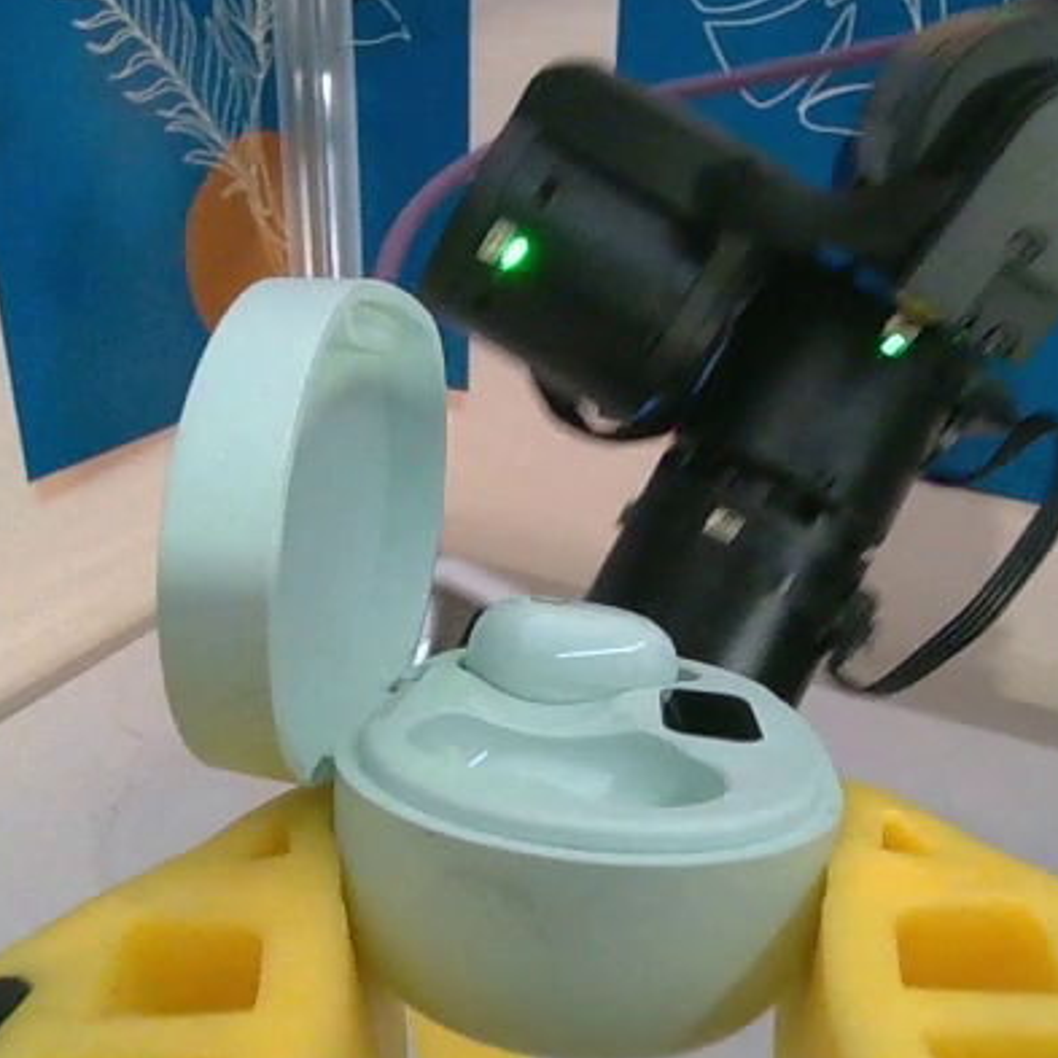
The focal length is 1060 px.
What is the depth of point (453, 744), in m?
0.076
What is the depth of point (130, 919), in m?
0.067
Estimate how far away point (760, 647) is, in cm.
22.5
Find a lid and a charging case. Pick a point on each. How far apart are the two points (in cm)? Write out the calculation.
Lid: pixel (348, 453), depth ≈ 9.9 cm
Charging case: pixel (588, 822), depth ≈ 6.5 cm
Gap across the image ≈ 3.2 cm
Depth gap = 9.9 - 6.5 = 3.4 cm
Straight-line distance = sqrt(gap across the image^2 + depth gap^2) = sqrt(3.2^2 + 3.4^2) = 4.7 cm
